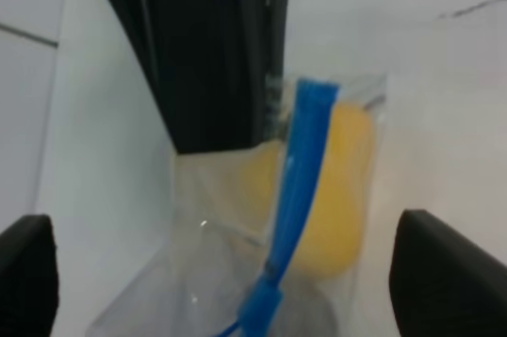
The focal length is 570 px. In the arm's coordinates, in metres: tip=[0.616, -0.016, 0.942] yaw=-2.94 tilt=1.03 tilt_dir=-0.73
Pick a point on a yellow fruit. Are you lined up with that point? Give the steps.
Yellow fruit: at (343, 187)
Spot straight below the gripper: (293, 262)
Offset right in the image ≈ -0.056 m, after correcting for the viewing angle (in raw pixels, the point is right of the landing spot)
Offset up in the image ≈ 0.047 m
Image right, in the arm's axes = (cos(yaw), sin(yaw)) = (cos(-2.94), sin(-2.94)) = (-0.980, -0.200)
Image up, in the arm's axes = (-sin(yaw), cos(yaw)) = (0.200, -0.980)
Move = offset right · image right + offset up · image up = -0.056 · (-0.980, -0.200) + 0.047 · (0.200, -0.980) = (0.064, -0.035) m
Goal = tip + move = (0.616, -0.016) + (0.064, -0.035) = (0.680, -0.051) m
Length of the move = √(0.064² + (-0.035)²) = 0.073 m
Lined up (within 0.02 m)? 0.073 ≥ 0.02, so no
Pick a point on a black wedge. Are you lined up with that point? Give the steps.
Black wedge: at (216, 26)
Spot straight below the gripper: (293, 262)
Offset right in the image ≈ 0.010 m, after correcting for the viewing angle (in raw pixels, the point is left of the landing spot)
Offset up in the image ≈ 0.047 m
Image right, in the arm's axes = (cos(yaw), sin(yaw)) = (cos(-2.94), sin(-2.94)) = (-0.980, -0.200)
Image up, in the arm's axes = (-sin(yaw), cos(yaw)) = (0.200, -0.980)
Move = offset right · image right + offset up · image up = 0.010 · (-0.980, -0.200) + 0.047 · (0.200, -0.980) = (0.000, -0.048) m
Goal = tip + move = (0.616, -0.016) + (0.000, -0.048) = (0.616, -0.064) m
Length of the move = √(0.000² + (-0.048)²) = 0.048 m
Lined up (within 0.02 m)? 0.048 ≥ 0.02, so no
